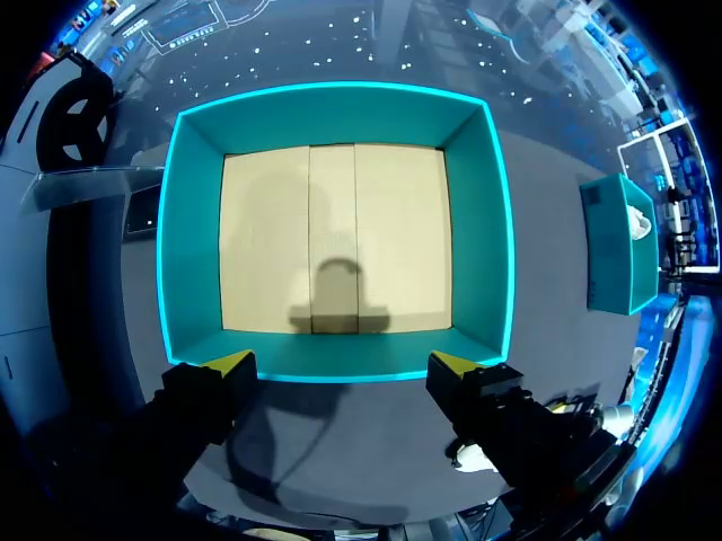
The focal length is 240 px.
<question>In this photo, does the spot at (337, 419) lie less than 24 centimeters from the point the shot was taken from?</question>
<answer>no</answer>
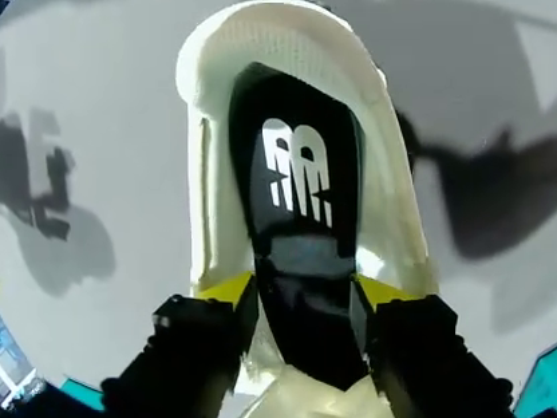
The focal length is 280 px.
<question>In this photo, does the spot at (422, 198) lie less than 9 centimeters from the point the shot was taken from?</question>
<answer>no</answer>
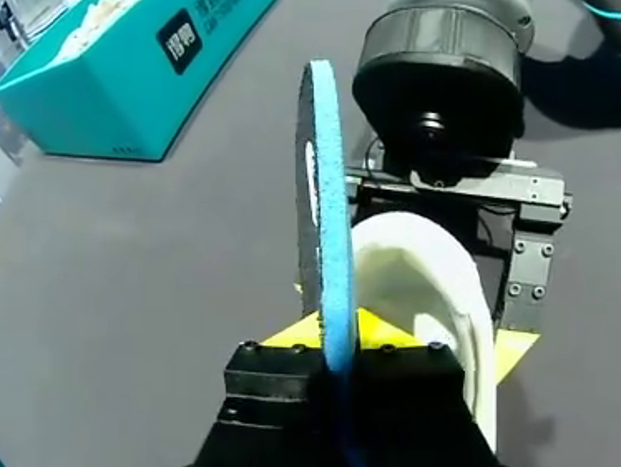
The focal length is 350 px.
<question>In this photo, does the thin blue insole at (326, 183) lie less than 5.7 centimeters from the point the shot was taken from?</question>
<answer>no</answer>
